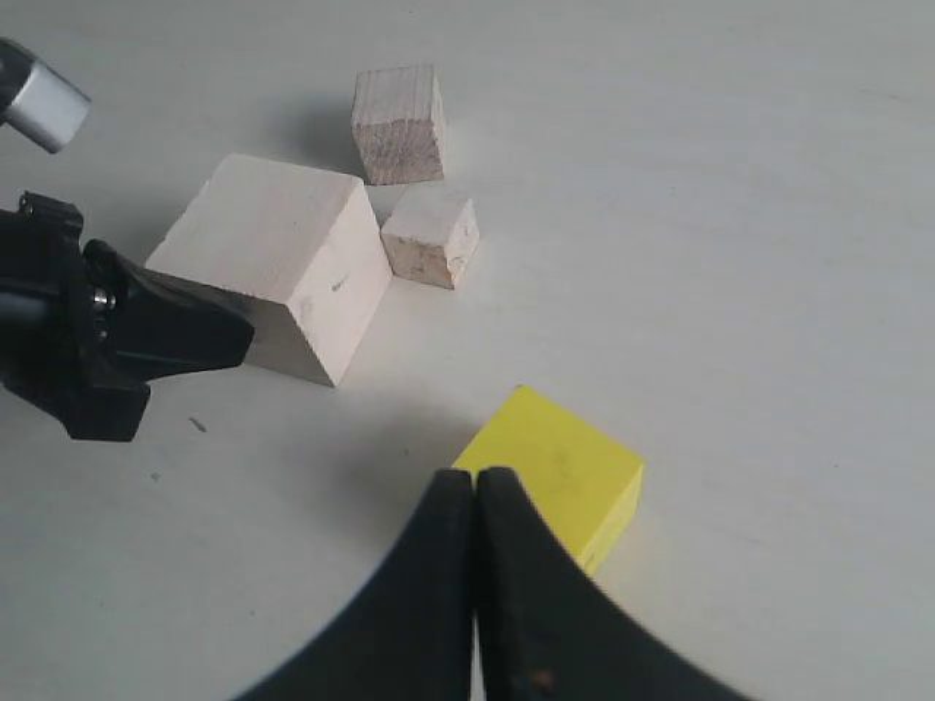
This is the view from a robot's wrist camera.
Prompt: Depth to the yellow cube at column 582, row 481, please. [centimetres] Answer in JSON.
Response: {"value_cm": 27.5}

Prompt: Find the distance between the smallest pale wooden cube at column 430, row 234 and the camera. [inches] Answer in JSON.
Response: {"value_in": 15.0}

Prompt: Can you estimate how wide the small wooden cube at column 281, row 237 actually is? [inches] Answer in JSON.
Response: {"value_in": 4.3}

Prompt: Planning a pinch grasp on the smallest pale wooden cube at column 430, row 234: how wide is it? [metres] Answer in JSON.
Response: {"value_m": 0.051}

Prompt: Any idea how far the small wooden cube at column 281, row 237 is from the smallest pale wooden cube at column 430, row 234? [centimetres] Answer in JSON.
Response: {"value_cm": 8.0}

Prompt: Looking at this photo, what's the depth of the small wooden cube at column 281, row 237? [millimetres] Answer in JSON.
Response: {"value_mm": 342}

